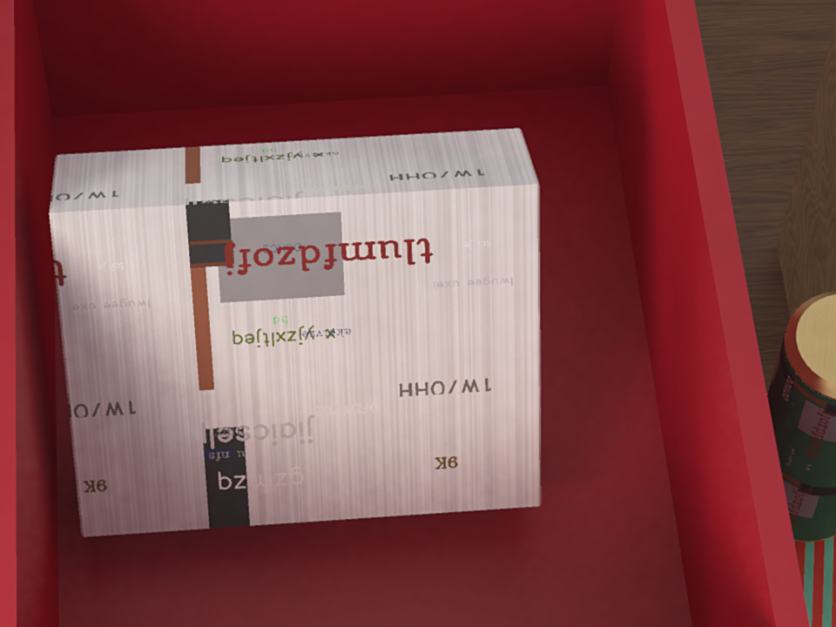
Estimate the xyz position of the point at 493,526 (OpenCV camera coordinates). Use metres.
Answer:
(0.034, 0.095, 1.123)

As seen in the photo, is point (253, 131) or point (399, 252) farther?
point (253, 131)

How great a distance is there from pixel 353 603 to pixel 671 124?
250 millimetres

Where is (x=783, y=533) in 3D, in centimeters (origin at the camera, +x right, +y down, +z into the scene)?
(13.6, 8.2, 93.7)

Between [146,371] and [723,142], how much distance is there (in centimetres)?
136.5

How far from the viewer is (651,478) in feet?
3.732

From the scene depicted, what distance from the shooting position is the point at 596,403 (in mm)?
1157

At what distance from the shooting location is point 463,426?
107.2 centimetres

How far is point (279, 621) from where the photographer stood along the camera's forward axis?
3.596 ft

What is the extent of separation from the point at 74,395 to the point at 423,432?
0.487 ft

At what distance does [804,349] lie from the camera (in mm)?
1022

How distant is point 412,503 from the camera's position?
1086 mm

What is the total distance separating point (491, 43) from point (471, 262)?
0.210m

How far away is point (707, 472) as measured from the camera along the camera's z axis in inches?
40.86

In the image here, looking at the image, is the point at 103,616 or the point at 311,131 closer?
the point at 103,616

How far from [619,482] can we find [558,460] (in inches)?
1.16

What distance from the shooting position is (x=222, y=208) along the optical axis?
101.8 cm

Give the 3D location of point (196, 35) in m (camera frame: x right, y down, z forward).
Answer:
(-0.105, -0.132, 1.191)

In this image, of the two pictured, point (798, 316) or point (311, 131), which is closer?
point (798, 316)

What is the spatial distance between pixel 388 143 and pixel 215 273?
9.8 centimetres

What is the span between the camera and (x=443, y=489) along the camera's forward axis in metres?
1.085
